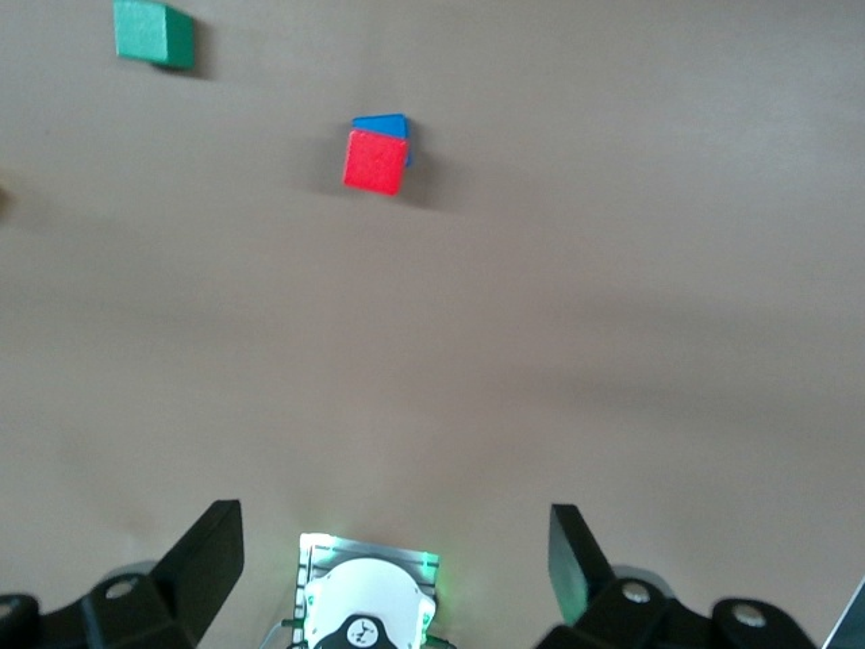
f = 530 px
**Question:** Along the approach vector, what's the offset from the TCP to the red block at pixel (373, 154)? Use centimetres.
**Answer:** 32.3 centimetres in the pointing direction.

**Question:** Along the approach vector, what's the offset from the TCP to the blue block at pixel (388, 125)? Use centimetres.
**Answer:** 36.3 centimetres in the pointing direction.

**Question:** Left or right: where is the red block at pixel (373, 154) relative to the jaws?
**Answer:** Left for the red block at pixel (373, 154).

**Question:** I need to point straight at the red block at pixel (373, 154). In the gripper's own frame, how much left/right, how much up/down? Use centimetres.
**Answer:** Move the gripper 4.1 centimetres left and 17.6 centimetres up.

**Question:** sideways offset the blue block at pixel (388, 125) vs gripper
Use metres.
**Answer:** Approximately 0.031 metres left.

